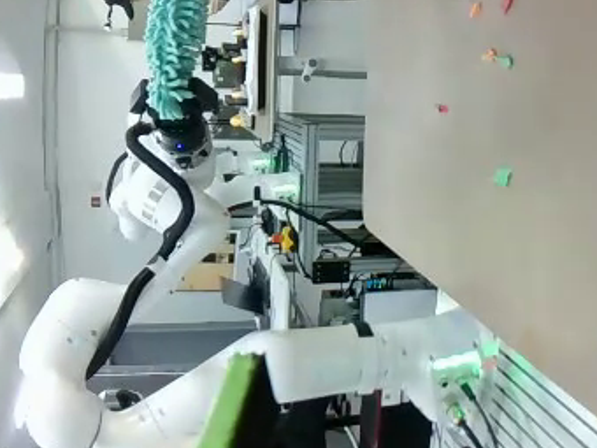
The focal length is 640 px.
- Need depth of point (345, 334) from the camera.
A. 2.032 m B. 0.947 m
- B.
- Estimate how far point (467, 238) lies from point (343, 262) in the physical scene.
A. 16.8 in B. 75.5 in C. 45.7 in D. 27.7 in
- B.
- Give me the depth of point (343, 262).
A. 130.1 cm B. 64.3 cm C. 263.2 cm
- C.
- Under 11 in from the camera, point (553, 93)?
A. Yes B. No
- B.
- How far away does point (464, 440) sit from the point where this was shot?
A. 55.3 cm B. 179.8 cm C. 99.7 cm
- C.
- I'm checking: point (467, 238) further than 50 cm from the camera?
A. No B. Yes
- B.
